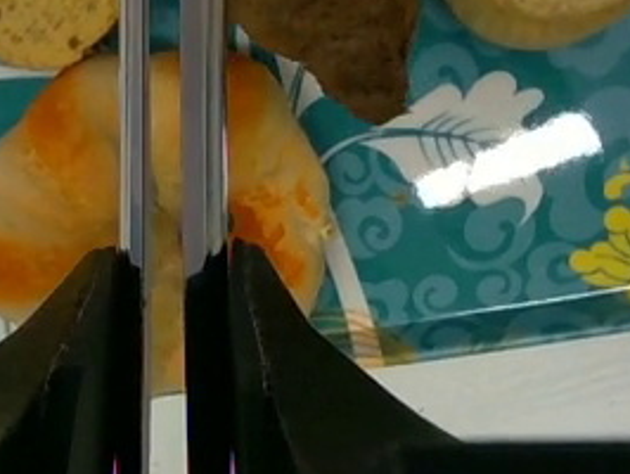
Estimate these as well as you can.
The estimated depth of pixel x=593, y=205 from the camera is 12 inches.
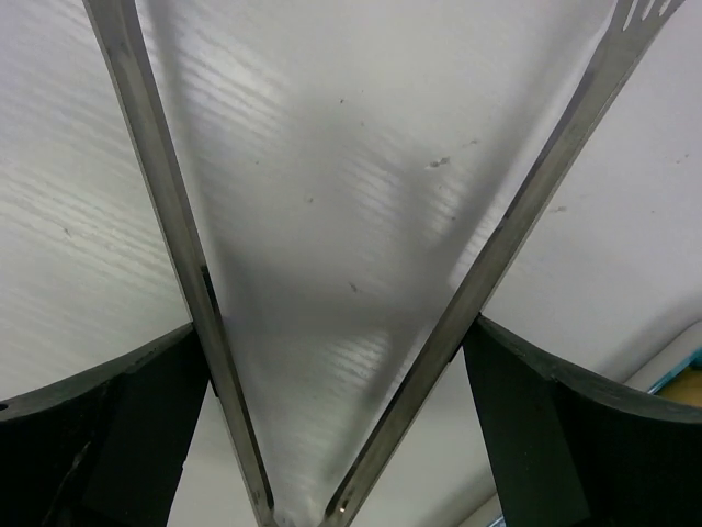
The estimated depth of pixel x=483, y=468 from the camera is 7 inches.
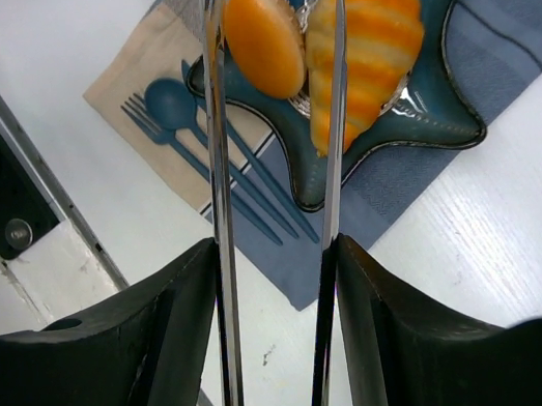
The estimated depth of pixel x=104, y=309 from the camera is 3 inches.
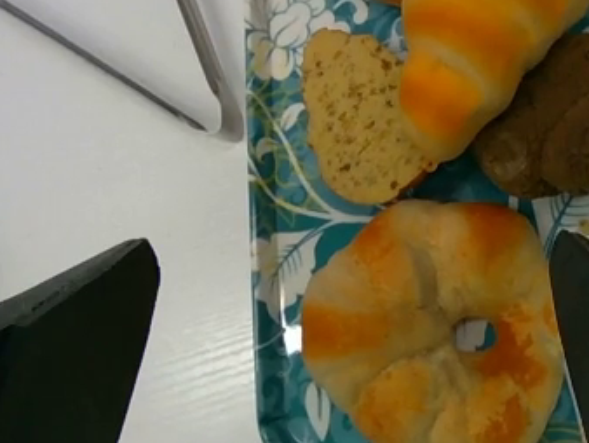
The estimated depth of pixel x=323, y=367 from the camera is 11 inches.
